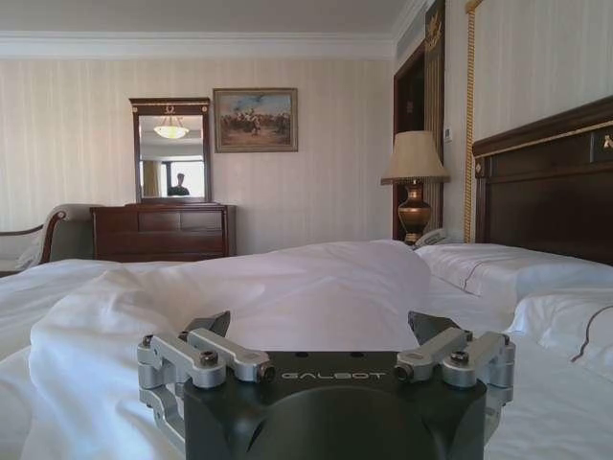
1. What's the depth to the surface at (398, 25)?
~3.25 metres
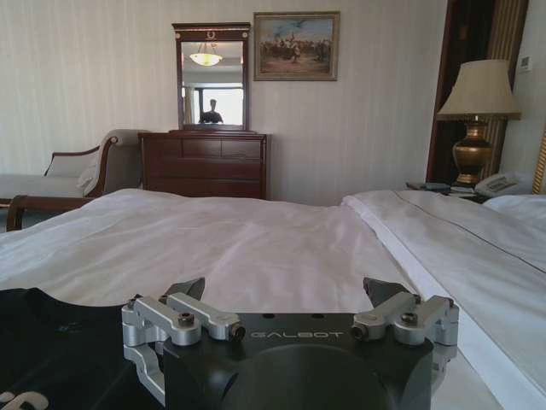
2. What's the depth to the surface at (27, 155)?
~3.52 metres
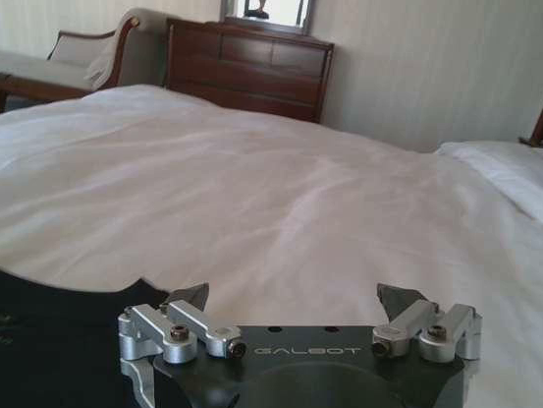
3. What's the depth to the surface at (364, 55)?
~2.81 metres
